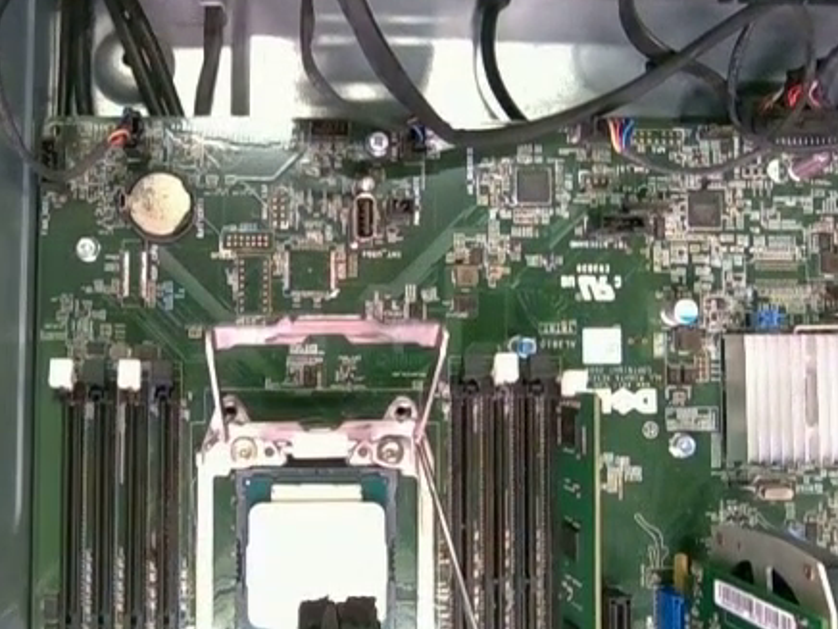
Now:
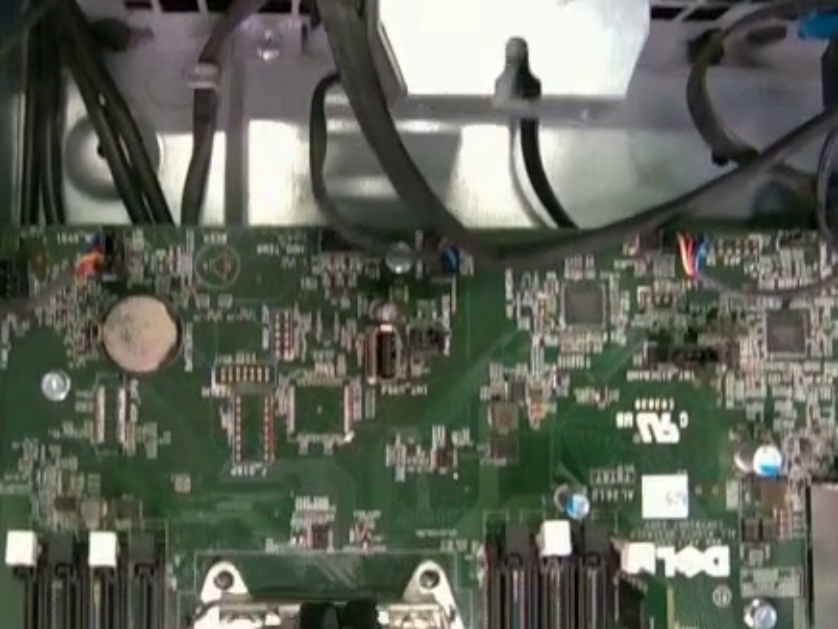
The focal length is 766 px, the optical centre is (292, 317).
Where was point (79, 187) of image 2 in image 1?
[106, 91]
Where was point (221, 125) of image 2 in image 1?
[227, 40]
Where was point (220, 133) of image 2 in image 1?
[226, 46]
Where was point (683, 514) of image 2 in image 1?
[617, 361]
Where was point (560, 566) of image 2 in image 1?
[511, 397]
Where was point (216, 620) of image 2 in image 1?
[223, 438]
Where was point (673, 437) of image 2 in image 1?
[609, 296]
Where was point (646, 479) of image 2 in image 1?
[586, 331]
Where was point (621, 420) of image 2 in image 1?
[565, 281]
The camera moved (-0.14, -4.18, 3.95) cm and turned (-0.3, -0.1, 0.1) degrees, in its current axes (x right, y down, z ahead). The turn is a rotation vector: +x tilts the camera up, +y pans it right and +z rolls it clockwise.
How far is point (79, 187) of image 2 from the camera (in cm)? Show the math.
In image 1: (106, 91)
Lens distortion: small
Corrected for the turn = (106, 91) rotated by (0.3, 0.1, -0.1) degrees = (107, 87)
Parallax in y = 87 - 187 = -100 px
Pixels from centre = 87 - 317 = -230 px
Depth = (focal length * move down - pixels from centre * move ahead) / parallax = (766 * (-4.18) - (-230) * 3.95) / (-100) = (-3201.88 - (-908.5)) / (-100) = -2293.38 / (-100) = 22.9 cm
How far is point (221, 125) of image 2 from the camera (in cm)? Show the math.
In image 1: (227, 40)
Lens distortion: small
Corrected for the turn = (227, 40) rotated by (0.3, 0.1, -0.1) degrees = (228, 36)
Parallax in y = 36 - 125 = -89 px
Pixels from centre = 36 - 317 = -281 px
Depth = (focal length * move down - pixels from centre * move ahead) / parallax = (766 * (-4.18) - (-281) * 3.95) / (-89) = (-3201.88 - (-1109.95)) / (-89) = -2091.93 / (-89) = 23.5 cm
